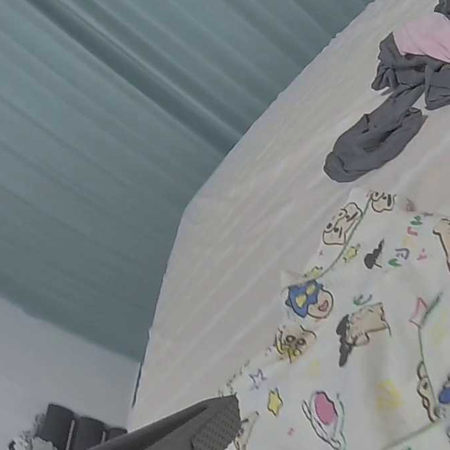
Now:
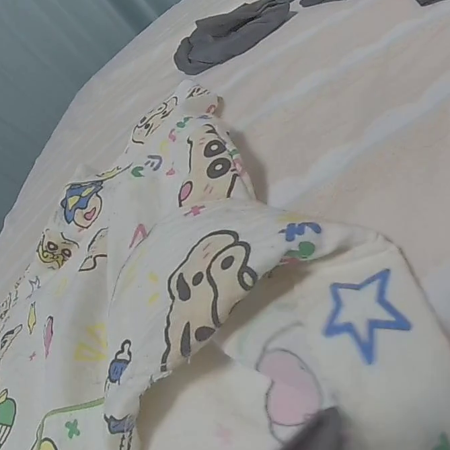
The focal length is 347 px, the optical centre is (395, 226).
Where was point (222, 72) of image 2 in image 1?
[384, 176]
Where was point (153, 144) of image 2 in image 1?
[394, 241]
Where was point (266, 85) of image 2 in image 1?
[447, 180]
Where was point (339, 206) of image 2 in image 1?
out of view
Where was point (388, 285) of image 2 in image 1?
out of view
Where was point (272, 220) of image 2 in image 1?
out of view
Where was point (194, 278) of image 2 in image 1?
out of view
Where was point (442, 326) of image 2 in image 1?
out of view
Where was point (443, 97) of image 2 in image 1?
out of view
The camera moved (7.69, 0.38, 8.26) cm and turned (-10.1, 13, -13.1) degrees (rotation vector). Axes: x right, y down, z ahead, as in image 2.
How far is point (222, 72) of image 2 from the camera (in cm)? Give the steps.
Same point in image 1: (384, 176)
Lens distortion: too large to triangulate
Depth ≈ 26.5 cm
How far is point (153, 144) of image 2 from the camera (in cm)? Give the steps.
Same point in image 1: (394, 241)
Lens distortion: too large to triangulate
Depth ≈ 16.7 cm
